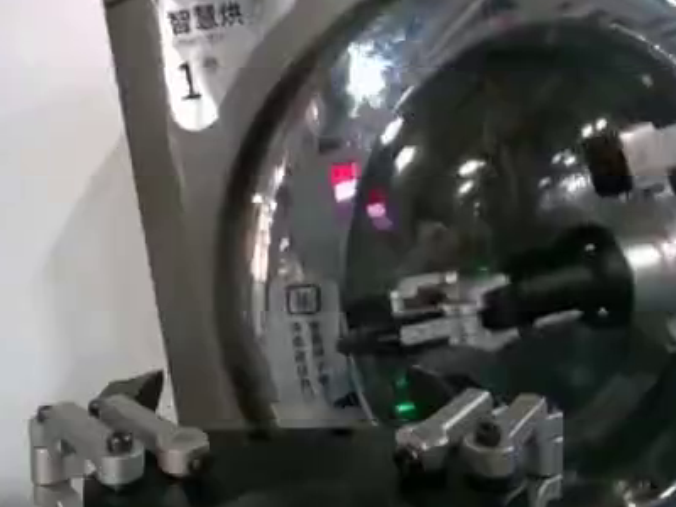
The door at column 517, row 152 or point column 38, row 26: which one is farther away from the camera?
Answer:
It would be point column 38, row 26.
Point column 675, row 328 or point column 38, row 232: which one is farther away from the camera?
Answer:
It would be point column 38, row 232.
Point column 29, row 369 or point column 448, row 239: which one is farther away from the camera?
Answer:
It would be point column 29, row 369.
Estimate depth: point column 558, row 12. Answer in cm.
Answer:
The depth is 49.5 centimetres.
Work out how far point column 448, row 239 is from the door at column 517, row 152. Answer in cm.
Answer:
They're about 10.2 centimetres apart.
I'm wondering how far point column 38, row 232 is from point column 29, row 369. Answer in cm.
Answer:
Around 26.9 centimetres, point to point.
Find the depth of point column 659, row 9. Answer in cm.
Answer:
Point column 659, row 9 sits about 50.5 centimetres away.
